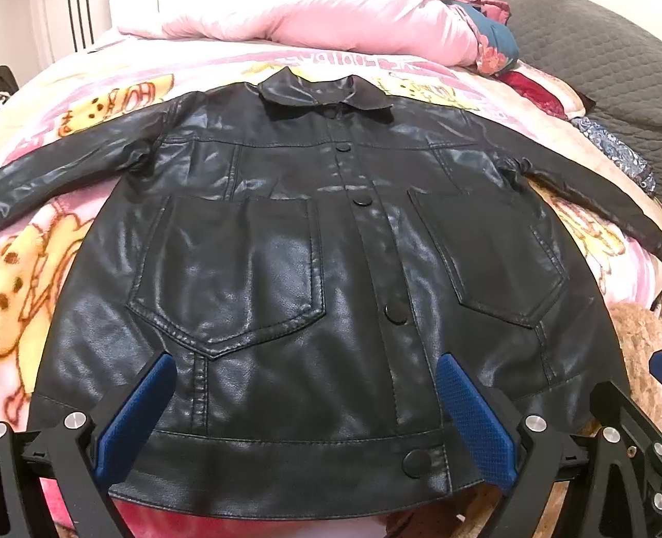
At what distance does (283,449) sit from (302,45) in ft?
3.438

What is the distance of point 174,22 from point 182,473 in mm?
1398

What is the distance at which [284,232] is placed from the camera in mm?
234

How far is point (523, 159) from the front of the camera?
0.351 m

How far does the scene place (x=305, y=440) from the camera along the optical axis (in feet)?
0.485

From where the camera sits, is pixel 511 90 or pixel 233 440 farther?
pixel 511 90

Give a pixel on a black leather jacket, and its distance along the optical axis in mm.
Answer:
(283, 258), 216 mm

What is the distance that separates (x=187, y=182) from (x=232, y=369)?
0.204 meters

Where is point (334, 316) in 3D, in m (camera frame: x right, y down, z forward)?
(0.002, 0.029, 0.195)

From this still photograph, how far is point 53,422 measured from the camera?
4.29 inches

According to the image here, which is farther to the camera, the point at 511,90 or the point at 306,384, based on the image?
the point at 511,90

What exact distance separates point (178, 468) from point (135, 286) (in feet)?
0.394

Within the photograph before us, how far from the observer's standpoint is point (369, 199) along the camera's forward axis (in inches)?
10.88

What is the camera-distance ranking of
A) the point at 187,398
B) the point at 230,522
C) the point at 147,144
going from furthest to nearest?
the point at 147,144 → the point at 187,398 → the point at 230,522

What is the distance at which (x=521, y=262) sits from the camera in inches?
9.70

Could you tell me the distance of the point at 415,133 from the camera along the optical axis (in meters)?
0.396

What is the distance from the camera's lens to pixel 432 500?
0.431 ft

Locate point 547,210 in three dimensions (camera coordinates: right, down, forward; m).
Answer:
(0.237, -0.062, 0.285)
